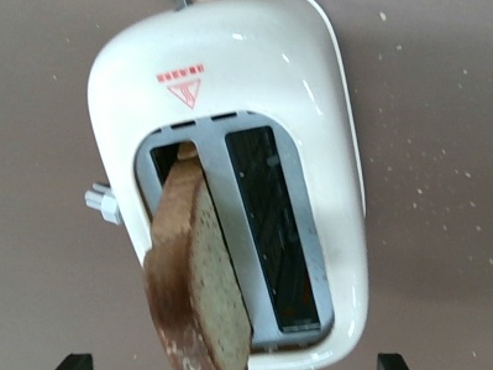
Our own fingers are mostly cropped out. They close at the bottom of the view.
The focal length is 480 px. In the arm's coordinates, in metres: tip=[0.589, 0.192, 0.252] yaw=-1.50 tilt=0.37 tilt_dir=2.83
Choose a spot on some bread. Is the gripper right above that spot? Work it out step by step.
Bread: pixel (195, 301)
Where the gripper would land: (276, 211)
Error right in the picture ≈ -0.025 m
Error up in the picture ≈ -0.005 m
Picture right, in the arm's axes = (cos(yaw), sin(yaw)) = (cos(-1.50), sin(-1.50)) = (0.071, -0.997)
Picture up, in the arm's axes = (-sin(yaw), cos(yaw)) = (0.997, 0.071)
Move = error right * picture right + error up * picture up = -0.025 * (0.071, -0.997) + (-0.005) * (0.997, 0.071) = (-0.007, 0.025) m
Goal = tip + move = (0.589, 0.192) + (-0.007, 0.025) = (0.582, 0.217) m
Distance to move = sqrt((-0.007)^2 + 0.025^2) = 0.026 m
Lined up (within 0.02 m)? 0.026 >= 0.02, so no
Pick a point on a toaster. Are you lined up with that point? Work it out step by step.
Toaster: pixel (234, 72)
Where the gripper would land: (276, 211)
Error right in the picture ≈ -0.017 m
Error up in the picture ≈ 0.078 m
Picture right, in the arm's axes = (cos(yaw), sin(yaw)) = (cos(-1.50), sin(-1.50)) = (0.071, -0.997)
Picture up, in the arm's axes = (-sin(yaw), cos(yaw)) = (0.997, 0.071)
Move = error right * picture right + error up * picture up = -0.017 * (0.071, -0.997) + 0.078 * (0.997, 0.071) = (0.077, 0.022) m
Goal = tip + move = (0.589, 0.192) + (0.077, 0.022) = (0.666, 0.214) m
Distance to move = sqrt(0.077^2 + 0.022^2) = 0.080 m
Lined up (within 0.02 m)? 0.080 >= 0.02, so no
